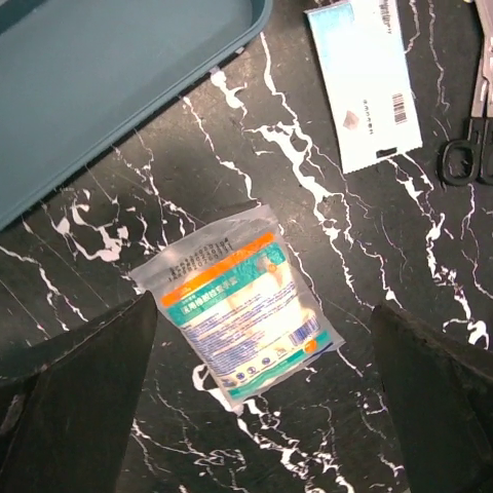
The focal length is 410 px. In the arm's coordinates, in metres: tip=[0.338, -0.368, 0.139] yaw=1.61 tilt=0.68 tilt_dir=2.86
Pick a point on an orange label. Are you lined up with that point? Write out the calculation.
Orange label: pixel (239, 256)
Going straight down, the gripper lands at: (222, 242)
Offset right in the image ≈ 0.011 m
Offset up in the image ≈ -0.009 m
Image right, in the arm's axes = (cos(yaw), sin(yaw)) = (cos(1.61), sin(1.61)) = (-0.039, 0.999)
Image up, in the arm's axes = (-sin(yaw), cos(yaw)) = (-0.999, -0.039)
Move = offset right × image right + offset up × image up = 0.011 × (-0.039, 0.999) + (-0.009) × (-0.999, -0.039) = (0.009, 0.011) m
New position = tip + move = (0.338, -0.368) + (0.009, 0.011) = (0.347, -0.357) m
Length of the move = √(0.009² + 0.011²) = 0.014 m
Lined up (within 0.02 m)? 0.014 < 0.02, so yes
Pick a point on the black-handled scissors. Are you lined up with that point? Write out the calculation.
Black-handled scissors: pixel (484, 148)
Going straight down, the gripper lands at: (222, 242)
Offset right in the image ≈ 0.188 m
Offset up in the image ≈ 0.058 m
Image right, in the arm's axes = (cos(yaw), sin(yaw)) = (cos(1.61), sin(1.61)) = (-0.039, 0.999)
Image up, in the arm's axes = (-sin(yaw), cos(yaw)) = (-0.999, -0.039)
Move = offset right × image right + offset up × image up = 0.188 × (-0.039, 0.999) + 0.058 × (-0.999, -0.039) = (-0.065, 0.186) m
New position = tip + move = (0.338, -0.368) + (-0.065, 0.186) = (0.273, -0.182) m
Length of the move = √((-0.065)² + 0.186²) = 0.197 m
Lined up (within 0.02 m)? 0.197 ≥ 0.02, so no
